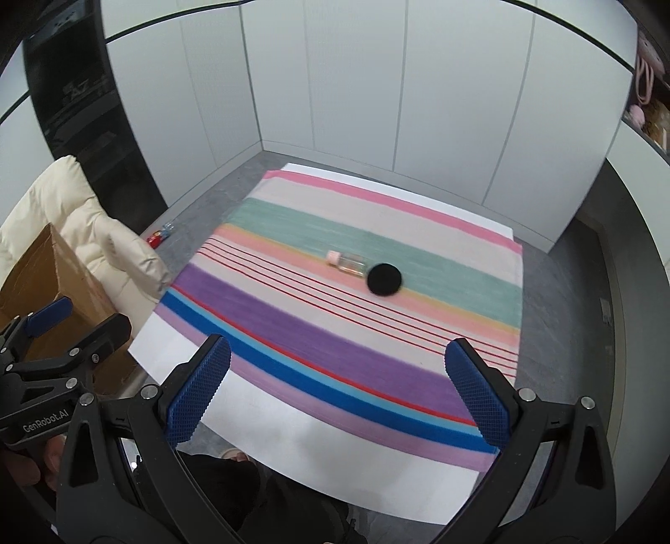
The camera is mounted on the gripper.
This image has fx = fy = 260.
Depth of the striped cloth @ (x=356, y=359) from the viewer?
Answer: Approximately 0.318 m.
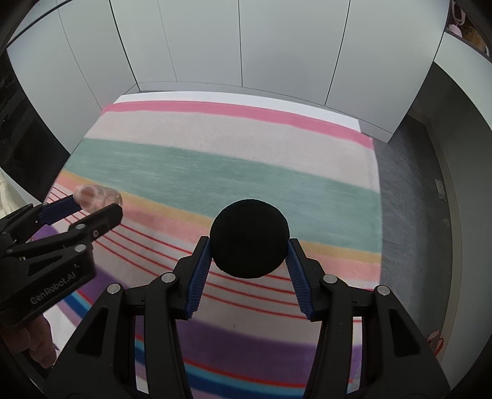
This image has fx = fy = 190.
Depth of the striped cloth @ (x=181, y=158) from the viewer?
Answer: Approximately 0.247 m.
